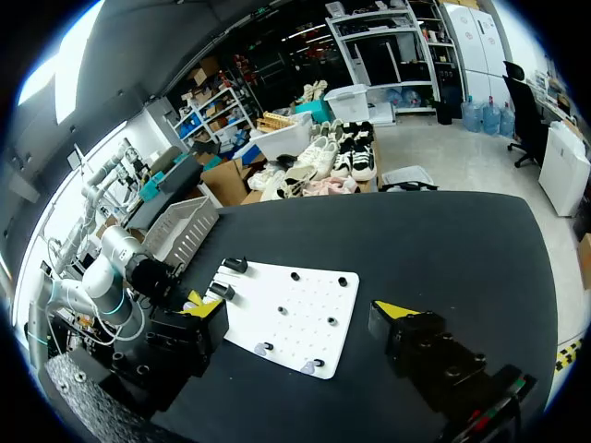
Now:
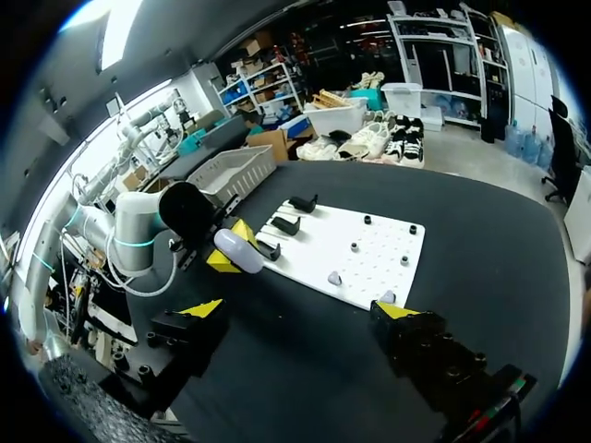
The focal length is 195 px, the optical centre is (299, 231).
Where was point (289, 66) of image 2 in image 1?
[237, 90]
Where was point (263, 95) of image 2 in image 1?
[217, 123]
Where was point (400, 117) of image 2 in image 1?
[346, 125]
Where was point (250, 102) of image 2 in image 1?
[205, 133]
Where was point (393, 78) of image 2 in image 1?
[341, 82]
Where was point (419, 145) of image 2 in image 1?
[368, 152]
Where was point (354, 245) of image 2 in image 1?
[281, 308]
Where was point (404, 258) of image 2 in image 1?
[331, 319]
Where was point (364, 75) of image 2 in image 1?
[306, 87]
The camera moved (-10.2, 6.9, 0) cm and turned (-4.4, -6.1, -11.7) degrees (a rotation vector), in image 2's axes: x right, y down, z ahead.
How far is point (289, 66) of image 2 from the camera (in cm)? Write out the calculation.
In image 1: (237, 90)
Lens distortion: too large to triangulate
Depth ≈ 250.7 cm
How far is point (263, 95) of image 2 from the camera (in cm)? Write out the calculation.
In image 1: (217, 123)
Lens distortion: too large to triangulate
Depth ≈ 324.5 cm
